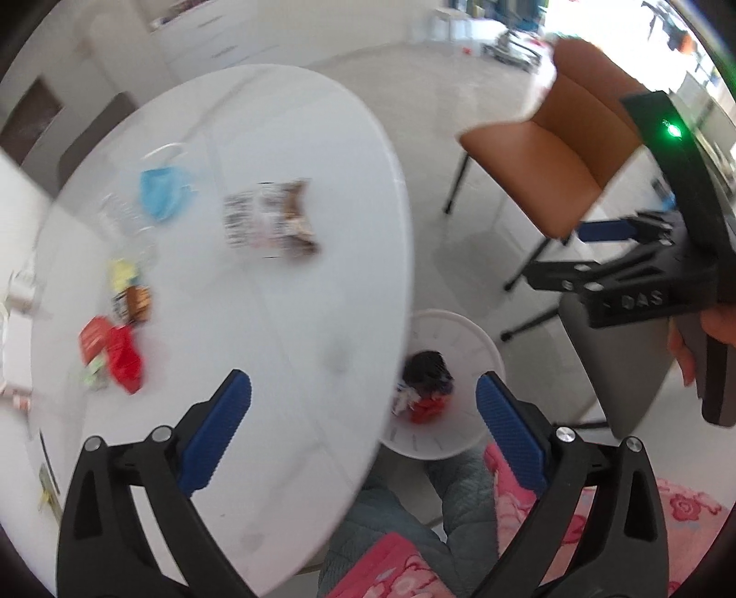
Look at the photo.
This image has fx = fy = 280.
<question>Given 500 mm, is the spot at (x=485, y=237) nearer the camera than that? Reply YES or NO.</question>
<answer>NO</answer>
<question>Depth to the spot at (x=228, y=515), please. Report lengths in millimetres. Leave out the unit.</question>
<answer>201</answer>
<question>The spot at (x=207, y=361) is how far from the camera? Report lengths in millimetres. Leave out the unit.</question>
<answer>256</answer>
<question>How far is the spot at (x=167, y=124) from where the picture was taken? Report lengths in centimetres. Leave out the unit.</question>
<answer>44.4</answer>
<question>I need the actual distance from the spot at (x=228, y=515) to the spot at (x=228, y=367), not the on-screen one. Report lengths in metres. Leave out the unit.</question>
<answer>0.161</answer>
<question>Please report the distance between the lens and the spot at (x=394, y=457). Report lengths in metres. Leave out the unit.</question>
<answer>0.844</answer>
